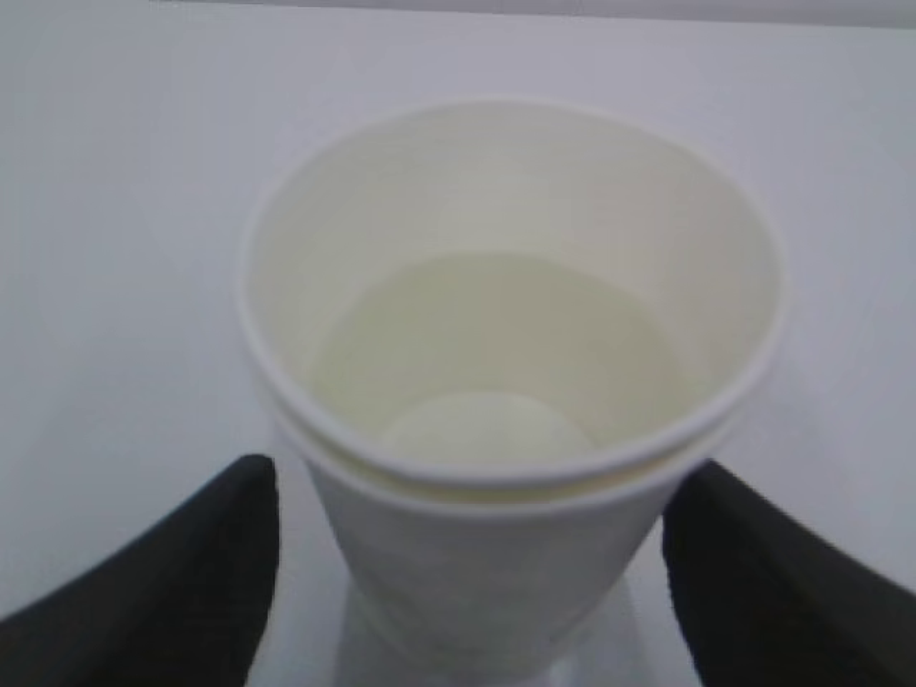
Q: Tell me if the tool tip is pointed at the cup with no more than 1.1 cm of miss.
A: No
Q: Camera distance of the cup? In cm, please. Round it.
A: Approximately 14 cm
